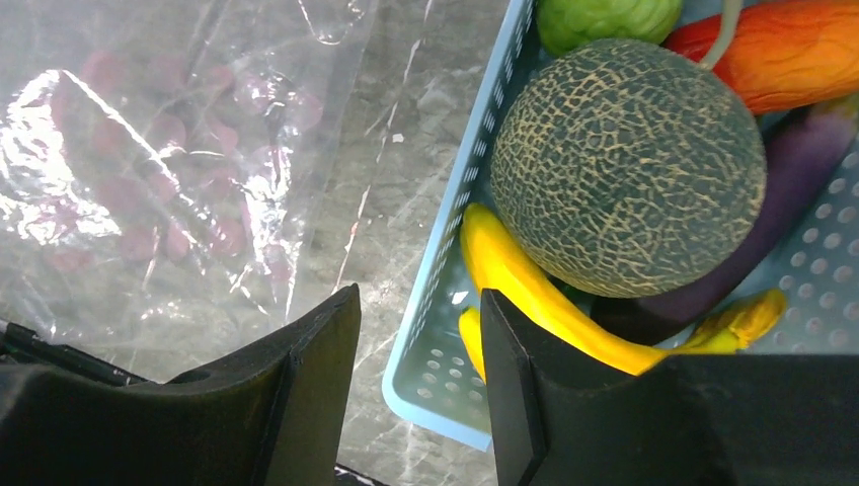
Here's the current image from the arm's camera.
To grab the netted melon at <630, 164>, should the gripper head left or right in the camera's view?
A: right B: left
A

After a horizontal flip (left swapped with right), which half of the image would the netted melon at <630, 164> be in, right or left?
A: left B: right
A

